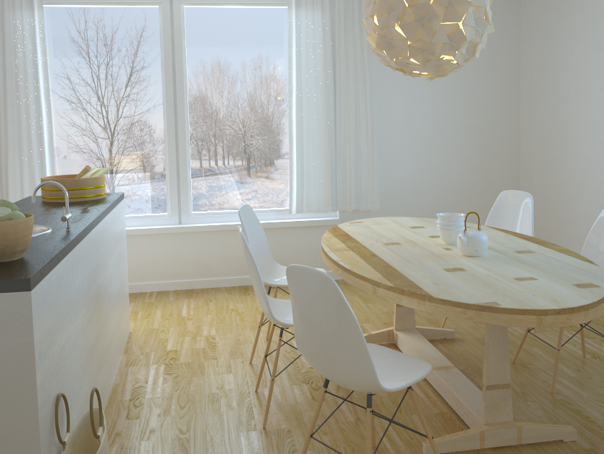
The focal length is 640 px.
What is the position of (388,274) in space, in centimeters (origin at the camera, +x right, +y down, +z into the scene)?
(38, 20, 277)

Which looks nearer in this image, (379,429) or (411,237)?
(379,429)

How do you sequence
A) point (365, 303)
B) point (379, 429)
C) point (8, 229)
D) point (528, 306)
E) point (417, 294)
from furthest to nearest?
point (365, 303)
point (379, 429)
point (417, 294)
point (528, 306)
point (8, 229)

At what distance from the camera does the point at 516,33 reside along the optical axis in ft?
18.3

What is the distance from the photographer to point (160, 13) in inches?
202

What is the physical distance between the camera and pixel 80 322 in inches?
104

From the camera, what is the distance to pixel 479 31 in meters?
2.93

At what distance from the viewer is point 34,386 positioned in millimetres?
1962

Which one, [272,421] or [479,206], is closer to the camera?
[272,421]

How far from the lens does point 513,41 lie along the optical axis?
5.57 metres

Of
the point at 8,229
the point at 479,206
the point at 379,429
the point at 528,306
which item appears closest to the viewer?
the point at 8,229

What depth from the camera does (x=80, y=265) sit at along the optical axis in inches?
105

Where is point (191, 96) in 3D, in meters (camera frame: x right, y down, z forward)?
(-0.93, -1.10, 5.30)

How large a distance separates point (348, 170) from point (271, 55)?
1185 millimetres

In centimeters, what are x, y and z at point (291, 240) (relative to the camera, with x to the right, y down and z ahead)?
(-9, 12, 554)

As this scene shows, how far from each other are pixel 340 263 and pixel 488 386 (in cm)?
82

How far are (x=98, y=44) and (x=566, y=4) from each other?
3.76m

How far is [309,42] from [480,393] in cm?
325

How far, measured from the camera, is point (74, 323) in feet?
8.31

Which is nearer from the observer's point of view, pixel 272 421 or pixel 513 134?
pixel 272 421

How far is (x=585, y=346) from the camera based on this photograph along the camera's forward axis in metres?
3.91

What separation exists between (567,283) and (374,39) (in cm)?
147

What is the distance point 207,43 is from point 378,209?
2.06 metres
